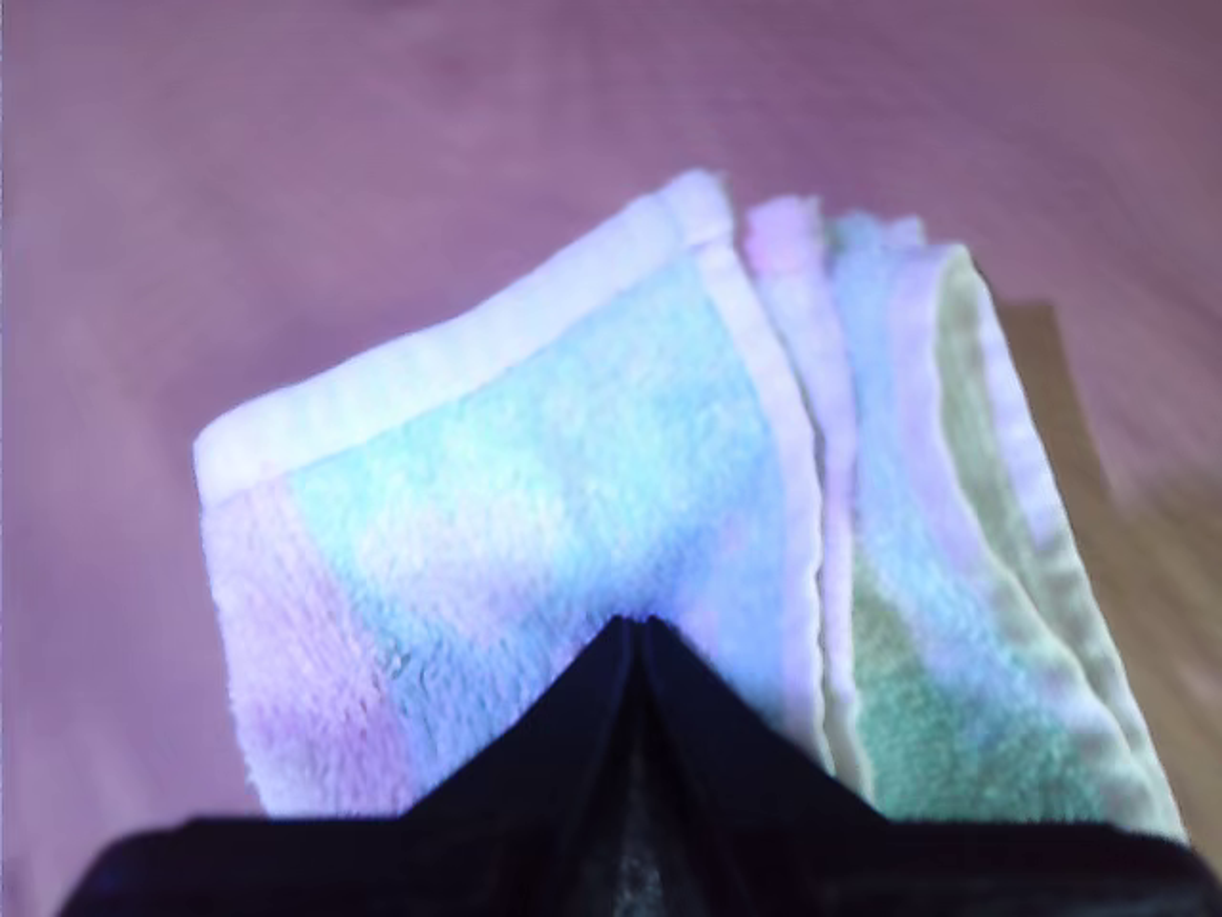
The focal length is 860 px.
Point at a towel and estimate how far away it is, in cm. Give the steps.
Pixel: (783, 459)
Opposite edges: (200, 486), (1063, 507)
Size in pixels = sqrt((1063 - 200)^2 + (507 - 486)^2) = 863 px
True size ≈ 13.3 cm
Distance from the camera = focal length * true size / size in pixels = 860 * 13.3 / 863 = 13.3 cm
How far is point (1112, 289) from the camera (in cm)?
12.1
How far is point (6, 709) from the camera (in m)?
0.176
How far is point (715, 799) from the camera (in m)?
0.081
